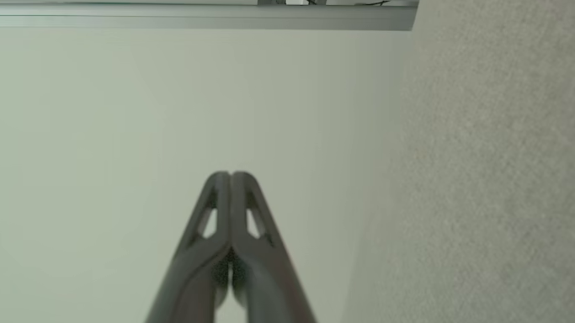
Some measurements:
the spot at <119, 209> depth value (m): 0.852
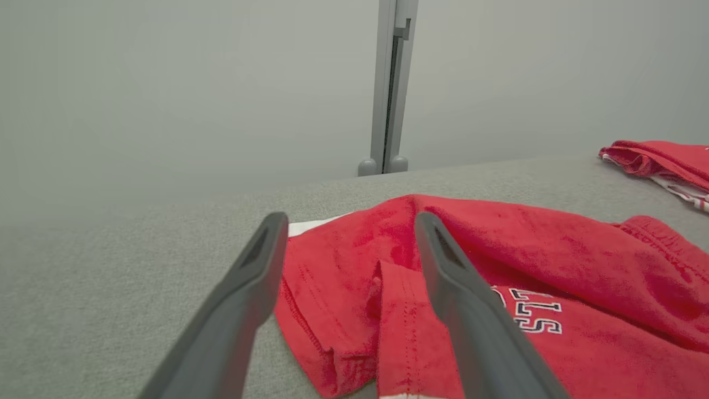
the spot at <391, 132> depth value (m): 0.692
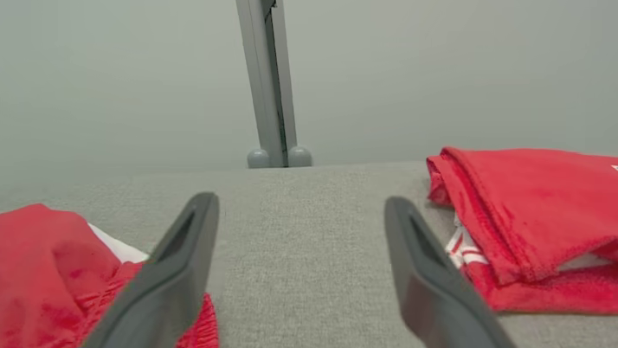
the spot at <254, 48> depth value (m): 0.643
